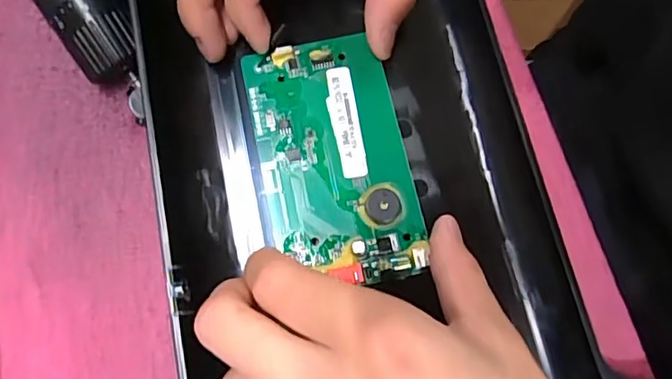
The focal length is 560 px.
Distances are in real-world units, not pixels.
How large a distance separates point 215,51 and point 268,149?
0.047 metres

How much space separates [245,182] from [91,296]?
76mm

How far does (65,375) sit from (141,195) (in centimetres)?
7.5

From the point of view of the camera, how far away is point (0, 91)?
253 millimetres

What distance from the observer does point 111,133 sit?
9.78 inches

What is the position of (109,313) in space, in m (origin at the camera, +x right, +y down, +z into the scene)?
(-0.090, 0.049, 0.228)

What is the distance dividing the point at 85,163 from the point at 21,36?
7.1 centimetres

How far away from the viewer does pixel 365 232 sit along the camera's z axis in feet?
0.749

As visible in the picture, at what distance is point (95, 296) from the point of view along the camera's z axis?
9.04 inches

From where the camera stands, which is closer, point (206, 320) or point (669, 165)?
point (206, 320)

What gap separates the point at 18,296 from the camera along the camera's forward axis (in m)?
0.230

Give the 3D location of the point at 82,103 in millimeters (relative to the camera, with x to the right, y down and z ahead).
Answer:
(-113, -39, 252)

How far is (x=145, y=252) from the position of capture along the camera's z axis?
0.234m

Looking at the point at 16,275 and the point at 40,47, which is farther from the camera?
the point at 40,47

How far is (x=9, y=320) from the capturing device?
0.227 metres

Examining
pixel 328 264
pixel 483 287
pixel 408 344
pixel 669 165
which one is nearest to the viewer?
pixel 408 344

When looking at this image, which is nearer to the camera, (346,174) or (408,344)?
(408,344)

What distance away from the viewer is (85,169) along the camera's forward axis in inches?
9.59

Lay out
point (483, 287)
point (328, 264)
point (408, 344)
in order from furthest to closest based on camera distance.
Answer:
point (328, 264) → point (483, 287) → point (408, 344)

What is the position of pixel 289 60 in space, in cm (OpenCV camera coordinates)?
(-2.0, -5.6, 24.4)

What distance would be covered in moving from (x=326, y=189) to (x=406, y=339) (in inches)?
3.55

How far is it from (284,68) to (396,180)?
0.069 meters

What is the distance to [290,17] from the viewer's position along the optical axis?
0.945 ft
